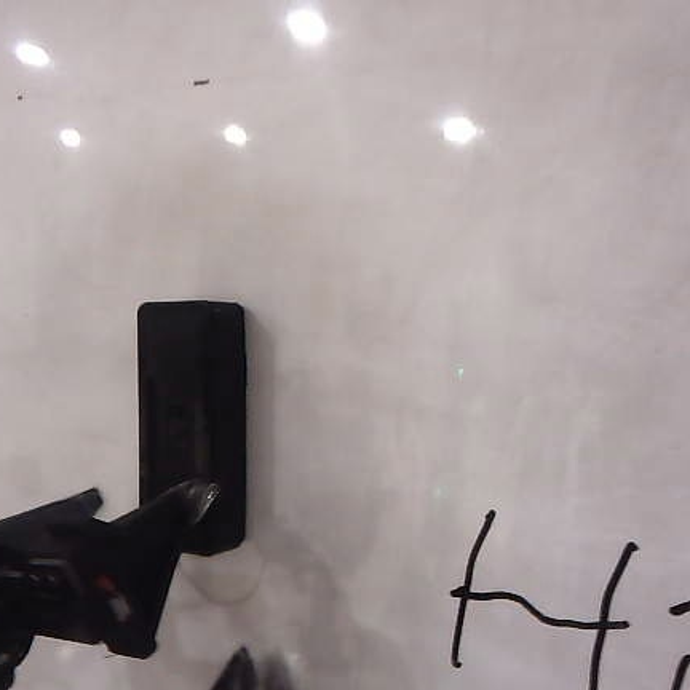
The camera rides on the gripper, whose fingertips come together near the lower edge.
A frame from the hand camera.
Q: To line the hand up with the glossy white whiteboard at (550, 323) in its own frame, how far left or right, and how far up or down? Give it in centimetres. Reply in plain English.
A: In the gripper frame, pointing the fingers straight at the glossy white whiteboard at (550, 323) calls for a shift of 9.5 cm to the right and 4.8 cm down.
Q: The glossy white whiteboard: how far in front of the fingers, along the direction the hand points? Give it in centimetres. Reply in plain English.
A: The approach-axis offset between the TCP and the glossy white whiteboard is 19.5 cm.
